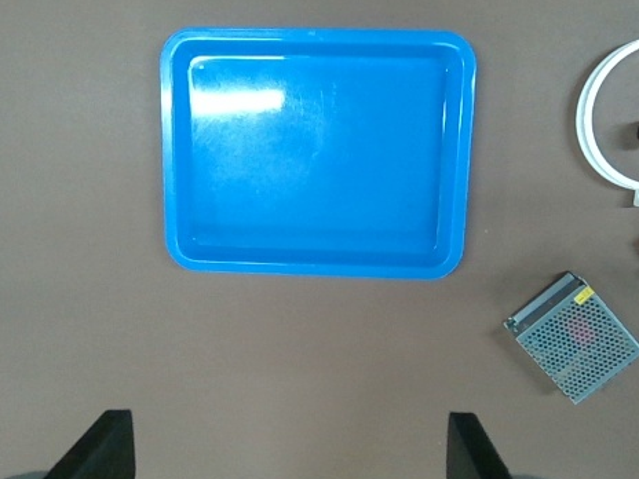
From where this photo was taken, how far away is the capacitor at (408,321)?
I can't answer that: there isn't a capacitor in the photo.
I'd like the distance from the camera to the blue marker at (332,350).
I don't see a blue marker.
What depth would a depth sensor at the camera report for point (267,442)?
68.1 centimeters, roughly.
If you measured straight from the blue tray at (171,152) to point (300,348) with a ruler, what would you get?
Somewhere around 27.8 centimeters.
